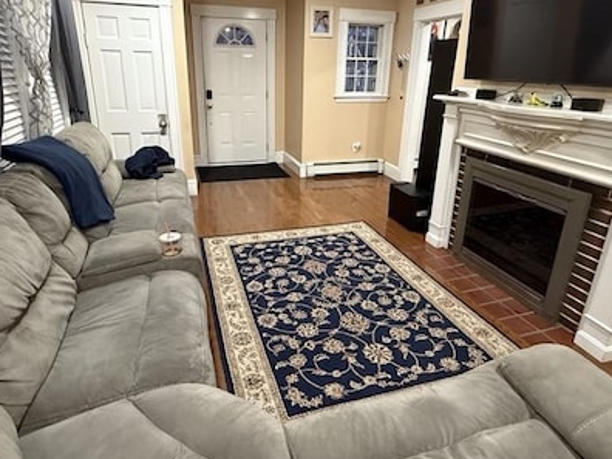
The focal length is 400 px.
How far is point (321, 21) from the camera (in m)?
4.691
